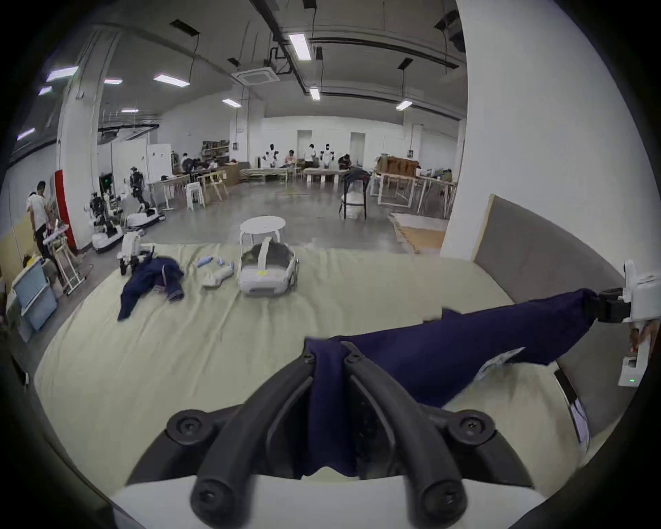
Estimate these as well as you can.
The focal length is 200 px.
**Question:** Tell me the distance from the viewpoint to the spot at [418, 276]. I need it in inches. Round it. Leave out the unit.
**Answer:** 29

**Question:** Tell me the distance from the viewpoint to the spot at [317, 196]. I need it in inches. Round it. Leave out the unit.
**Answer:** 168

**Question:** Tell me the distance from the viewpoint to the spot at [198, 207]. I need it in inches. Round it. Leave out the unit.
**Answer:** 135

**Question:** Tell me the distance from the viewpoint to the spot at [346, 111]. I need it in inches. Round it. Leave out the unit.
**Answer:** 211

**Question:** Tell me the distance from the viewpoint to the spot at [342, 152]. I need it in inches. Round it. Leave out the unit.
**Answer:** 231

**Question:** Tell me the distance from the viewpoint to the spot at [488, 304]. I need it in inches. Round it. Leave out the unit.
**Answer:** 23

